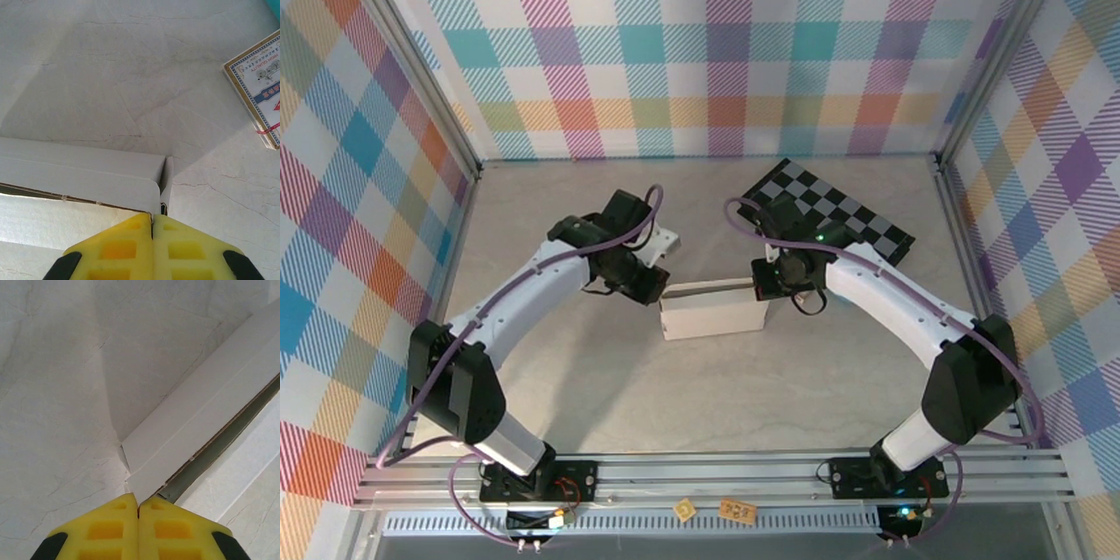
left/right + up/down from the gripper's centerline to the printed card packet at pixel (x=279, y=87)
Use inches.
The horizontal and vertical correction to target the printed card packet at pixel (x=279, y=87) is 4.3 in to the right and 1.1 in up.
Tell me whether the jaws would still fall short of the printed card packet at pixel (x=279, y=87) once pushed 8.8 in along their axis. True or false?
false
